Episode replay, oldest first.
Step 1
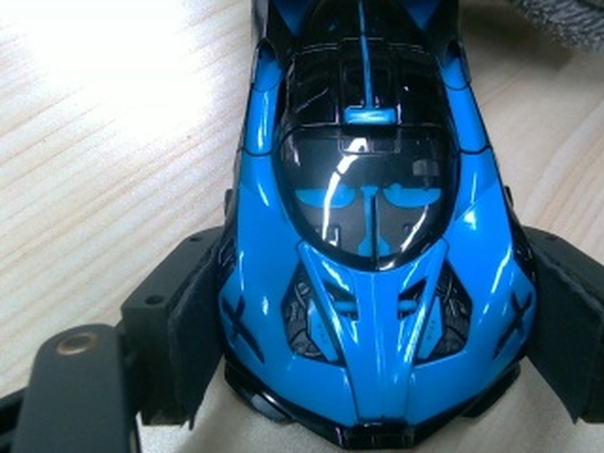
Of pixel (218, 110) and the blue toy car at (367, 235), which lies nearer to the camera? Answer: blue toy car at (367, 235)
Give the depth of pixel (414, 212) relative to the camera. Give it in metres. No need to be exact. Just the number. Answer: 0.08
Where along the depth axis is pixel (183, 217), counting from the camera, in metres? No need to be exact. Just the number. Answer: 0.12
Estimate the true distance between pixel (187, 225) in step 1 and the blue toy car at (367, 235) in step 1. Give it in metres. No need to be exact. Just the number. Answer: 0.06
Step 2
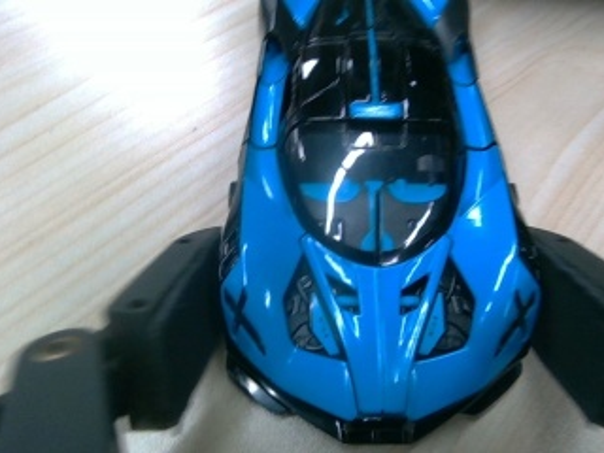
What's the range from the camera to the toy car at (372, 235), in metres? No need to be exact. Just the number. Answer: 0.08
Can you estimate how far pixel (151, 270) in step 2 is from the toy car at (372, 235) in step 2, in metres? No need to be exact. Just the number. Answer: 0.04
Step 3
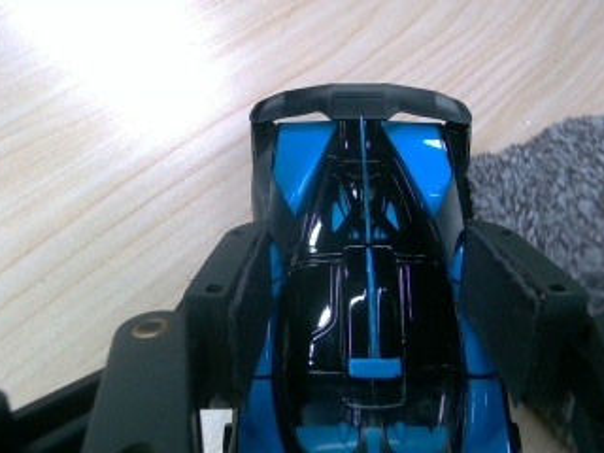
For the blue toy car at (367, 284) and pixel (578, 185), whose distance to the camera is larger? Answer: pixel (578, 185)
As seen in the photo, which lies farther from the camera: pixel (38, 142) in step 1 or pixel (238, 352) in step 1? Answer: pixel (38, 142) in step 1
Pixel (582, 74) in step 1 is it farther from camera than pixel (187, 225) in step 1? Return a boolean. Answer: true
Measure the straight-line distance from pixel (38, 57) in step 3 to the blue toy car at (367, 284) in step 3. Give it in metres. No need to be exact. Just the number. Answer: 0.19
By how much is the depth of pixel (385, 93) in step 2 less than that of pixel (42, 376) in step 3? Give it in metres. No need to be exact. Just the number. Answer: 0.04
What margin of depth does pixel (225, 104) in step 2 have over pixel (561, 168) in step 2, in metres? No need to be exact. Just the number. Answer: 0.02
